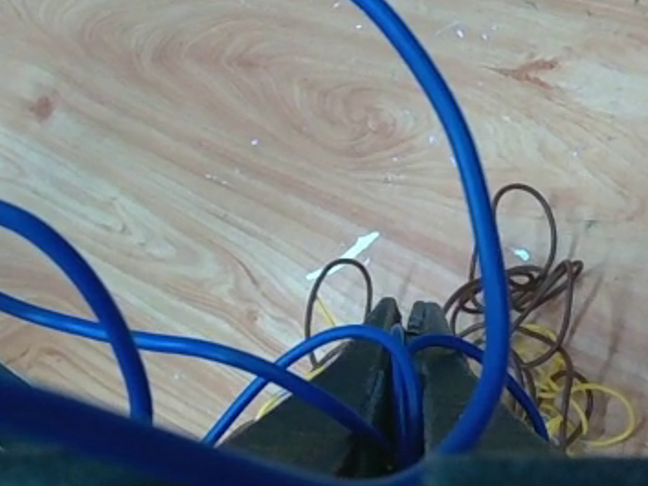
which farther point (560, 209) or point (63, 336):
Point (63, 336)
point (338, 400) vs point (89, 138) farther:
Point (89, 138)
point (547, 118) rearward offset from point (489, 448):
19.7 cm
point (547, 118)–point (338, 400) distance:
20.8 cm
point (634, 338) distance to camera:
24.0 cm
